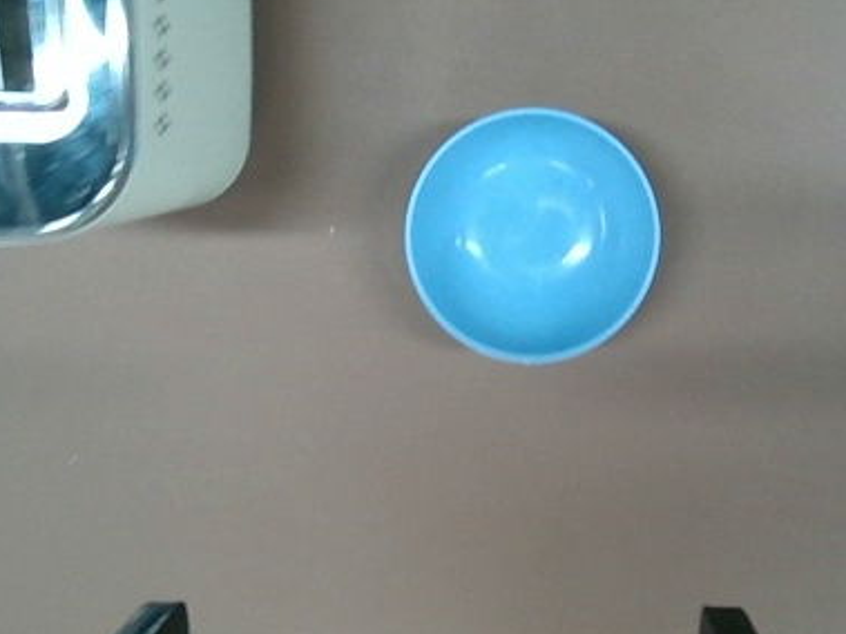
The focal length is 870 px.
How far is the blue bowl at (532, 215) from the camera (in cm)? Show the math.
Actual span ≈ 13.7 cm
Edge pixels: (532, 110), (532, 362)
Span in pixels = 362 - 110 = 252 px
Distance = focal length · actual span / span in pixels = 870 · 13.7 / 252 = 47.3 cm
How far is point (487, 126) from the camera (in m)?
0.467
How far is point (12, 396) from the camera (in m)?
0.543
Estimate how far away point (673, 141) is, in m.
0.500
